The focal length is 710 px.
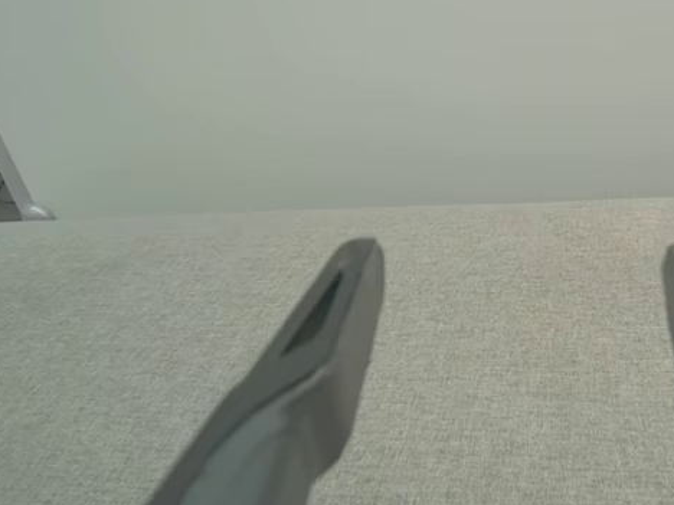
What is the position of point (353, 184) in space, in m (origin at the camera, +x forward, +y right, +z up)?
(0.759, 0.018, 0.071)

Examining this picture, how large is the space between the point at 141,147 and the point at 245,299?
0.474 meters

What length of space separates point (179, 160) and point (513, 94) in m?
0.389

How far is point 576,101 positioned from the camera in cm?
61.0

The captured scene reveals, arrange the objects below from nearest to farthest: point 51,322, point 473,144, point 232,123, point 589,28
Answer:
point 51,322 < point 589,28 < point 473,144 < point 232,123

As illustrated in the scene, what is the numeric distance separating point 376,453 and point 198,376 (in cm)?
11.1

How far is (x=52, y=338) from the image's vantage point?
431 mm

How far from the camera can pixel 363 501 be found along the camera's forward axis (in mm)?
281

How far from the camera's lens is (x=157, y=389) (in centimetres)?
37.1

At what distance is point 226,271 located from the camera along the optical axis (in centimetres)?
45.9

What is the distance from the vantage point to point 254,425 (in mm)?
82

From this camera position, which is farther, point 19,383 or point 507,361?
point 19,383

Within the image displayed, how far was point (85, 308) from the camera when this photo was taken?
45.2 cm

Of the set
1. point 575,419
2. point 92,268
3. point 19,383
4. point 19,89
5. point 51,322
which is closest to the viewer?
point 575,419

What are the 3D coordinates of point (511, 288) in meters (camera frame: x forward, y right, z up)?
(0.374, 0.093, -0.020)

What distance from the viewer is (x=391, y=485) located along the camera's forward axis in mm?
284

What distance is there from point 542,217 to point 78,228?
34.9 centimetres

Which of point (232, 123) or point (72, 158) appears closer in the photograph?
point (232, 123)

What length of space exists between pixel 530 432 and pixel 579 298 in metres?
0.095

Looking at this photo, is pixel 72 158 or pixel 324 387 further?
pixel 72 158

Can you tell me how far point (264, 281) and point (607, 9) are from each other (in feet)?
1.200

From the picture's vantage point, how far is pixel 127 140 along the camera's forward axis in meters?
0.843

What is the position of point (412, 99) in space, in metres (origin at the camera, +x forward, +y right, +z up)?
(0.676, 0.071, 0.147)
